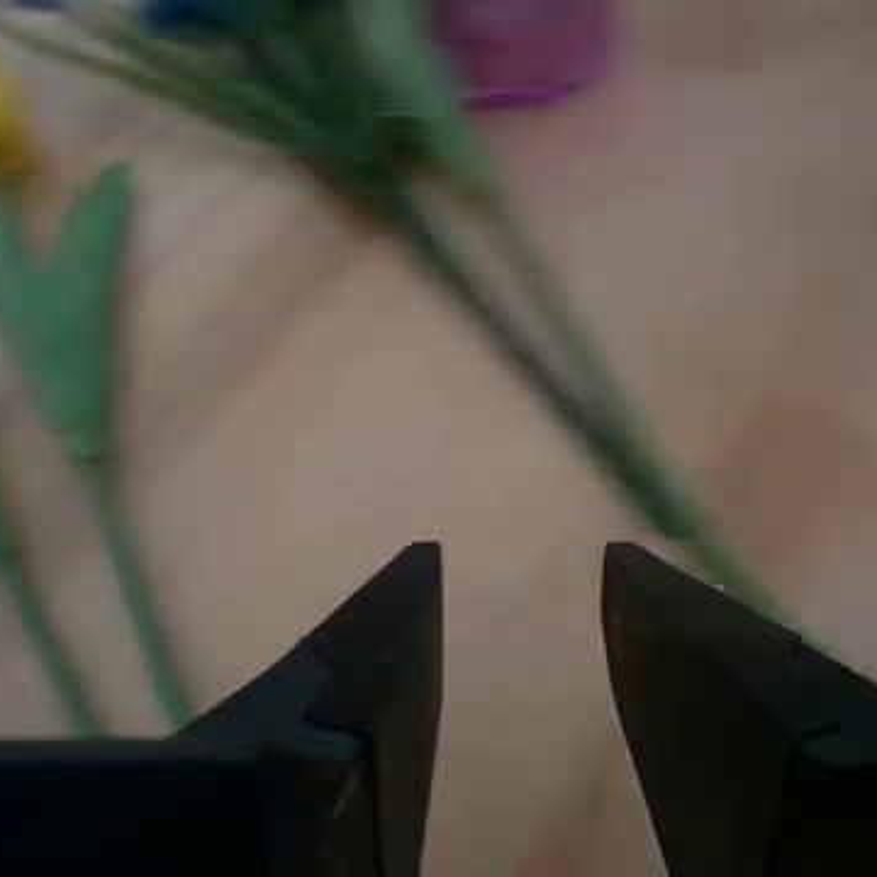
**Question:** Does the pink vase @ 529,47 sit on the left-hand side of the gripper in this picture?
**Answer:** No

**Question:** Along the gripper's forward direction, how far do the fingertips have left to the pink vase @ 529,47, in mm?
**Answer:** 150 millimeters

